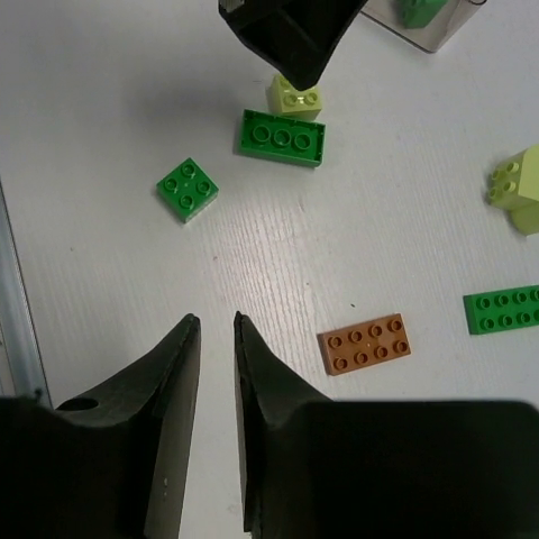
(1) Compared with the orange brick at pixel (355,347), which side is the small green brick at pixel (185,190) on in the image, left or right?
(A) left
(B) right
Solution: (A) left
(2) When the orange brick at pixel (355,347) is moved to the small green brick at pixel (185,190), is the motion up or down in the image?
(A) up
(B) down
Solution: (A) up
